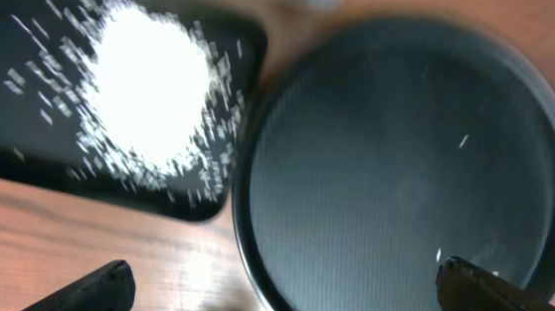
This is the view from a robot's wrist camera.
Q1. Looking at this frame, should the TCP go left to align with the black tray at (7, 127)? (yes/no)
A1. Yes

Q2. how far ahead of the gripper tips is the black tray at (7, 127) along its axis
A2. Roughly 20.3 cm

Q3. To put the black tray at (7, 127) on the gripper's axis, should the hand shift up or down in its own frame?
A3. Down

